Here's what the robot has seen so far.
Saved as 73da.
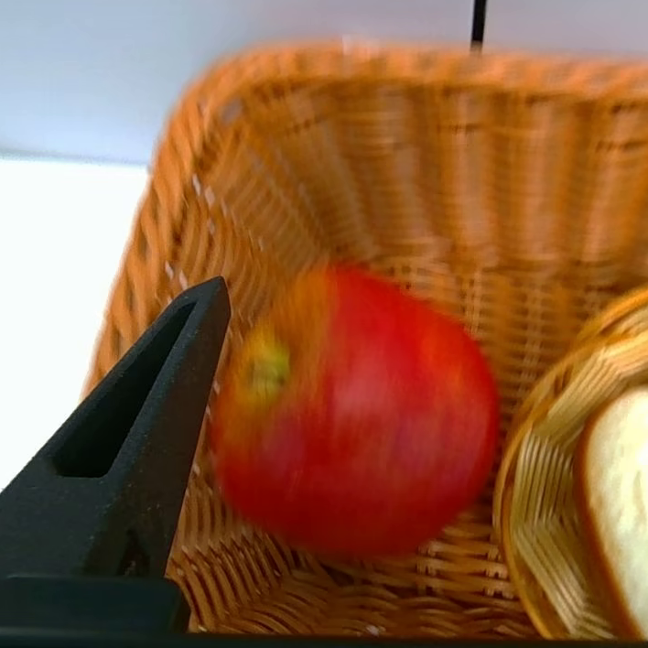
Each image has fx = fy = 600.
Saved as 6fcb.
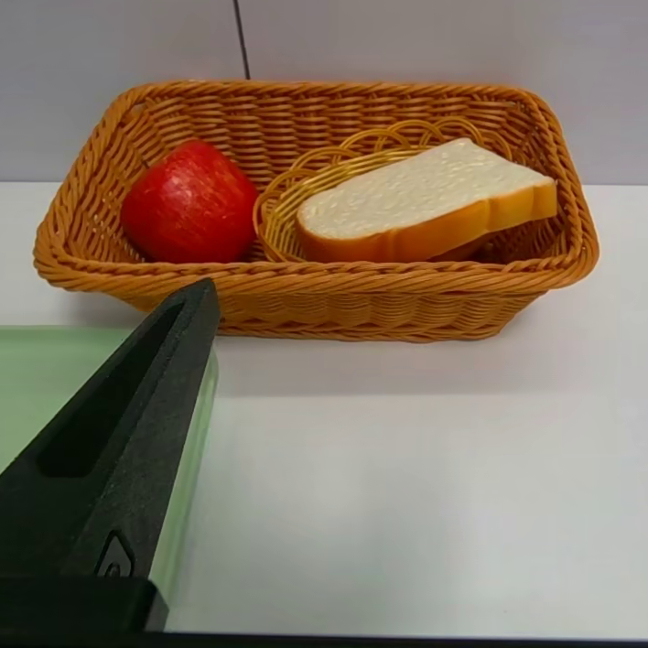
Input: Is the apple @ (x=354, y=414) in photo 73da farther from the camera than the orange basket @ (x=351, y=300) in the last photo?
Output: No.
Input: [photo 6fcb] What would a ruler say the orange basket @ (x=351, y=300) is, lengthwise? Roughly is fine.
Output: Approx. 30 cm.
